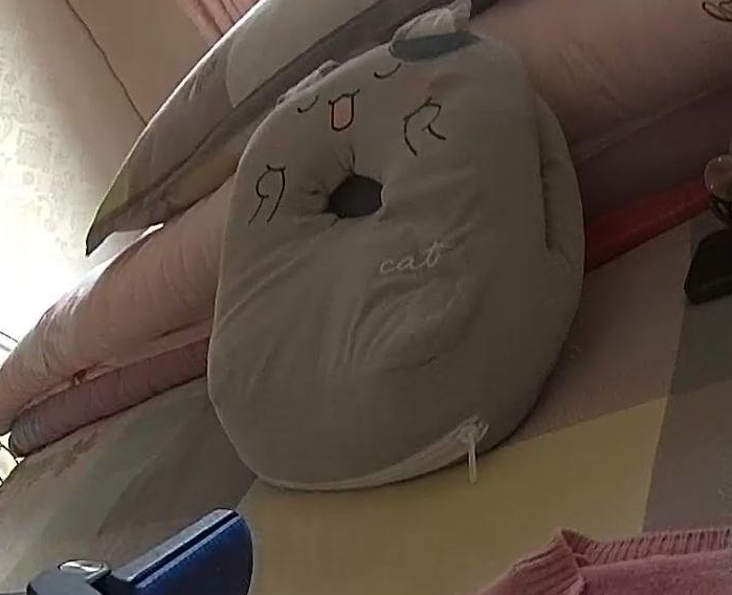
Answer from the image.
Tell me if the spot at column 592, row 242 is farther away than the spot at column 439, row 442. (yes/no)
yes

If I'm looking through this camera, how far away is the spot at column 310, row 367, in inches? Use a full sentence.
Measured from the camera, the spot at column 310, row 367 is 20.4 inches away.

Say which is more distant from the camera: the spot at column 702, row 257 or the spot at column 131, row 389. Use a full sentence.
Ranking the spot at column 702, row 257 and the spot at column 131, row 389 by depth, the farther comes out as the spot at column 131, row 389.

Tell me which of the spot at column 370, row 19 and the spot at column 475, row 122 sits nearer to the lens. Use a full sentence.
In the comparison between the spot at column 370, row 19 and the spot at column 475, row 122, the closer to the camera is the spot at column 475, row 122.

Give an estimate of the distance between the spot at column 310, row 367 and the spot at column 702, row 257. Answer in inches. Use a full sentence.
The segment joining the spot at column 310, row 367 and the spot at column 702, row 257 has a length of 10.5 inches.

